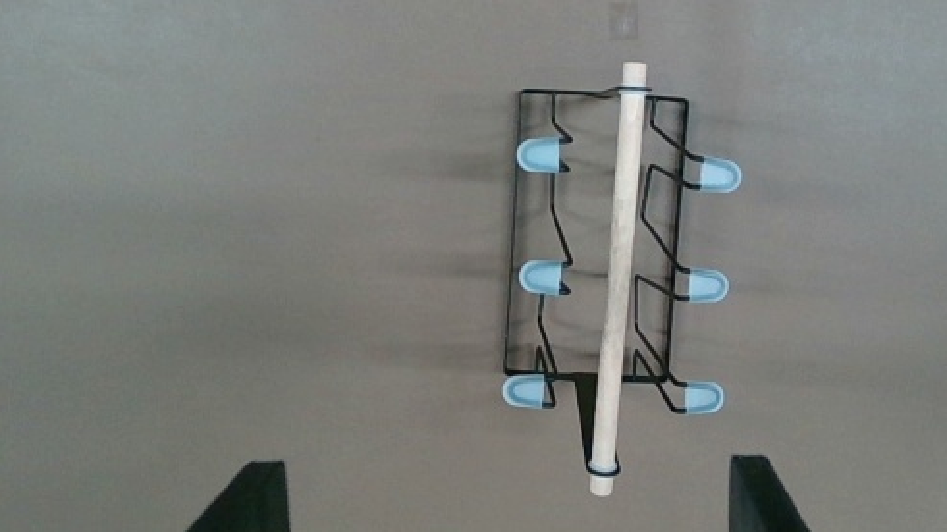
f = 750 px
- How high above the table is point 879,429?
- approx. 0 millimeters
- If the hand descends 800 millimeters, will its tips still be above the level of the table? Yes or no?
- no
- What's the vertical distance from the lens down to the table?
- approx. 583 millimeters
